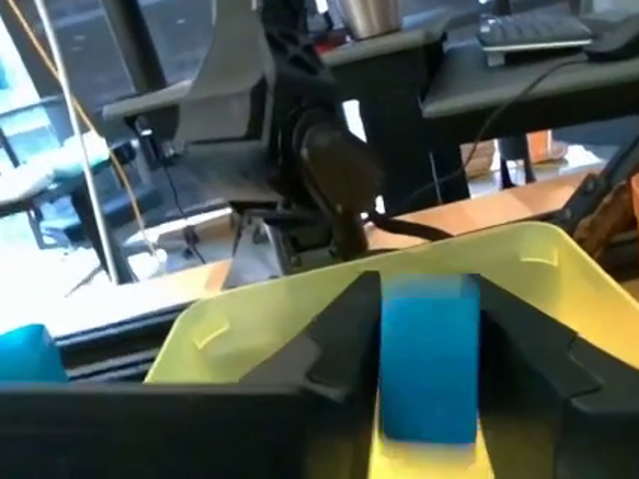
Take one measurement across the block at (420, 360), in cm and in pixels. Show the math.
True size ≈ 1.6 cm
Endpoints: (379, 360), (477, 362)
Size in pixels = sqrt((477 - 379)^2 + (362 - 360)^2) = 98 px
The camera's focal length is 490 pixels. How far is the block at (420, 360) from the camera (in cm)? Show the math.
Depth = focal length * true size / size in pixels = 490 * 1.6 / 98 = 8.0 cm
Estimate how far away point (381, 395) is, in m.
0.078
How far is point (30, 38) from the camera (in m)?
2.642
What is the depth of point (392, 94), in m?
0.588
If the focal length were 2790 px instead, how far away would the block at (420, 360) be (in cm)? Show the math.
Depth = focal length * true size / size in pixels = 2790 * 1.6 / 98 = 45.6 cm
